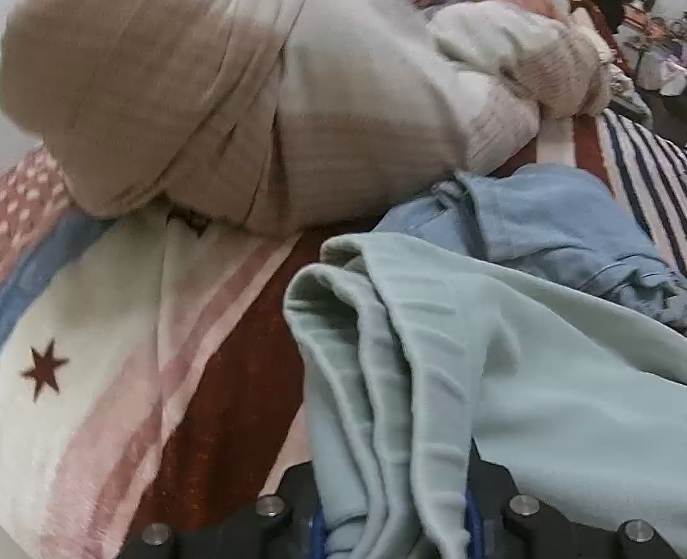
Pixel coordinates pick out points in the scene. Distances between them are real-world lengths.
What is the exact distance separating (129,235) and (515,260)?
35.1 cm

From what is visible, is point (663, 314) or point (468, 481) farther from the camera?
point (663, 314)

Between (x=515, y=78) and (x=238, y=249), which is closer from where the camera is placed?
(x=238, y=249)

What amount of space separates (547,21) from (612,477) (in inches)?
26.68

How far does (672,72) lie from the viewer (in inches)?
43.91

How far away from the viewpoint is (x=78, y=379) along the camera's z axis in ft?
0.78

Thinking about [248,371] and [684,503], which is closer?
[684,503]

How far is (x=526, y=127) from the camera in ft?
1.56

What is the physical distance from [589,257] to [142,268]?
1.215 feet

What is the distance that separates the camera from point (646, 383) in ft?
0.41

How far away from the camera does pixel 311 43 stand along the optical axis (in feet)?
0.80

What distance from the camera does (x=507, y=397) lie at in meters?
0.11

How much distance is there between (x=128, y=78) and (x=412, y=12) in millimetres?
248

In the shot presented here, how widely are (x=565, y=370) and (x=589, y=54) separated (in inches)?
28.59

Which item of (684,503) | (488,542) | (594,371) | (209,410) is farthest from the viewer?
(209,410)

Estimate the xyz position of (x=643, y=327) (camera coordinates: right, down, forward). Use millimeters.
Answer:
(146, 19, 148)

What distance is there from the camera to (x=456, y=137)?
0.30 m

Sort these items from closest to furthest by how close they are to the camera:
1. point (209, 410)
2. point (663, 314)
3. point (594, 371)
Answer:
point (594, 371)
point (209, 410)
point (663, 314)

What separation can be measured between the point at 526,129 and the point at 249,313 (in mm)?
445

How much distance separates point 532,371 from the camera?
124 millimetres

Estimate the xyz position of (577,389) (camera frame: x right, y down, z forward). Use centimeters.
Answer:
(8.7, 4.0, 12.2)

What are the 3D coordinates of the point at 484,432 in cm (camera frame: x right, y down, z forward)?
(4.3, 4.7, 10.8)

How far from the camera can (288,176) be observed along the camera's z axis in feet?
0.98
